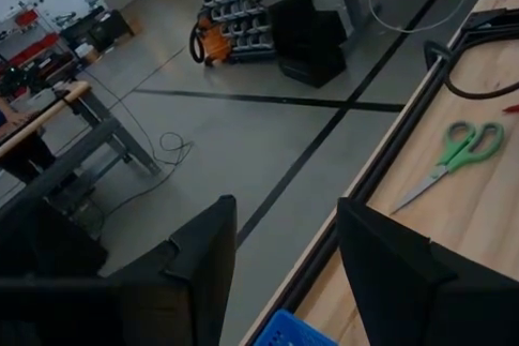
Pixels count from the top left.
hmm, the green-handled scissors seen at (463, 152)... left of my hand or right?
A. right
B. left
A.

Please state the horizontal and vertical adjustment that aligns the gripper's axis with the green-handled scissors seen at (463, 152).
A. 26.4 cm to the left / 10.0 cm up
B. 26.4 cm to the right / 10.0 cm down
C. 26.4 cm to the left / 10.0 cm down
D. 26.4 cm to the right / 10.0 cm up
B.

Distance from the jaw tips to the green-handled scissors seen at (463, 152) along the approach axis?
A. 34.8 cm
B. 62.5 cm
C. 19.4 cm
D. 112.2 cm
A.

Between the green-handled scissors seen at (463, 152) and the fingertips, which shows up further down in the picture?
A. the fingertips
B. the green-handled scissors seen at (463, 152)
A.

